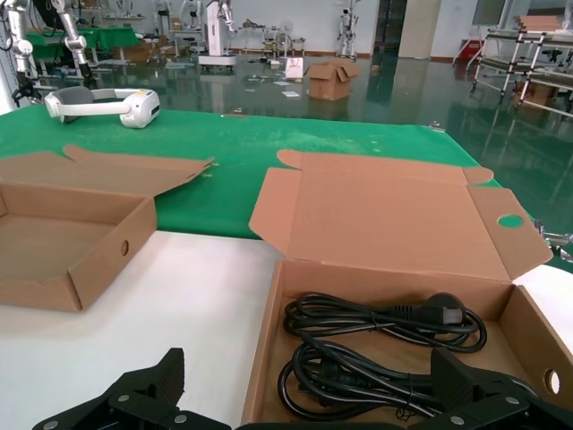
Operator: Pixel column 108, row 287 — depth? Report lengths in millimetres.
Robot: Around 394 millimetres.
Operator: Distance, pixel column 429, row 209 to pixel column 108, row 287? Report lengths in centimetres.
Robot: Approximately 39.7 centimetres.
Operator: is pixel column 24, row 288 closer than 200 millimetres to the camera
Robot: no
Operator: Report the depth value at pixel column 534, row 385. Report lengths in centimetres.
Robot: Estimated at 30.5 centimetres.
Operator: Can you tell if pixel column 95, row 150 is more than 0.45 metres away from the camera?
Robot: yes
